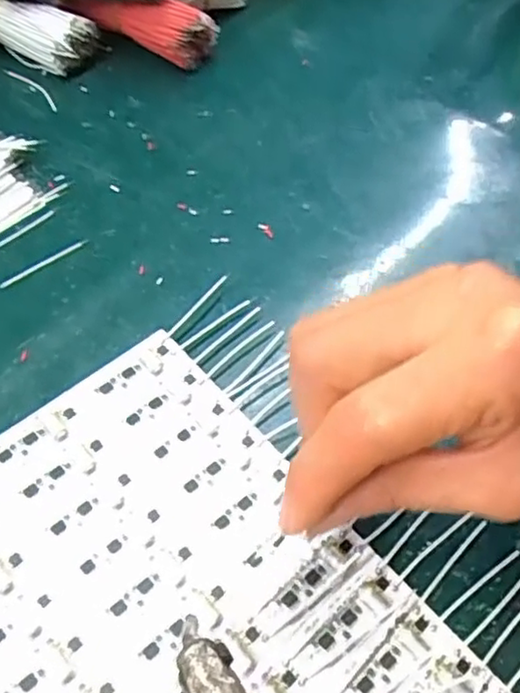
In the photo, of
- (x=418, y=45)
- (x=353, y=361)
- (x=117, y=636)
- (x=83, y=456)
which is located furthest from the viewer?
(x=418, y=45)

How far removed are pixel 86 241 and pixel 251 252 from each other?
3.08 inches

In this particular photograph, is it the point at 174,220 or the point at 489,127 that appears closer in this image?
the point at 174,220

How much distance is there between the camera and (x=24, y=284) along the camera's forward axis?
0.995 ft

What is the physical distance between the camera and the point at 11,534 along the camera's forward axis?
23.7cm

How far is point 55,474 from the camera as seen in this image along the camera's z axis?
0.822ft

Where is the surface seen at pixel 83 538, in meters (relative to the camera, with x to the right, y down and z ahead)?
(-0.063, 0.068, 0.239)

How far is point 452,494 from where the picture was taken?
0.195 metres

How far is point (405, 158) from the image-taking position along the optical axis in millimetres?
369

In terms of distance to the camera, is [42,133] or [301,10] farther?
[301,10]

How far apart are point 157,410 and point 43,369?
0.172 ft

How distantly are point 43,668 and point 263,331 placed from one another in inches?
6.06

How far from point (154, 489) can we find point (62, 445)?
3.9cm

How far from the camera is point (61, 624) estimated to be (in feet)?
0.731

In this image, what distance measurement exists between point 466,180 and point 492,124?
0.168 ft

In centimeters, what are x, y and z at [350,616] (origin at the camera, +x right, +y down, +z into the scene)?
(3.1, 9.3, 23.3)

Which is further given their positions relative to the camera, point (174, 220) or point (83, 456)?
point (174, 220)

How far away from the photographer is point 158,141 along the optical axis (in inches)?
14.29

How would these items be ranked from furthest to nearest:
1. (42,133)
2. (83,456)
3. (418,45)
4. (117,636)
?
(418,45), (42,133), (83,456), (117,636)

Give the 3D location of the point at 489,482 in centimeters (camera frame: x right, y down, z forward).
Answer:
(6.4, 3.8, 19.1)

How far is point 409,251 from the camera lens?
33.5 centimetres

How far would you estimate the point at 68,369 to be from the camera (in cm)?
28.0

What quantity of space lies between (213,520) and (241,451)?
30 mm
